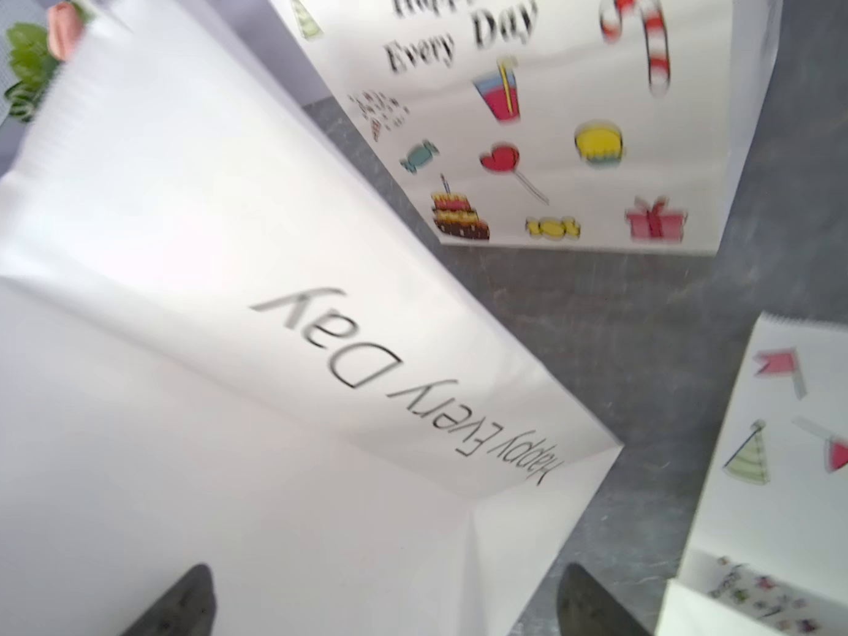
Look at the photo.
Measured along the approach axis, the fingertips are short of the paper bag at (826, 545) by 64 millimeters.
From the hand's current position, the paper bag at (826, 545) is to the right.
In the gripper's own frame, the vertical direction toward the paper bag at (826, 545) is down.
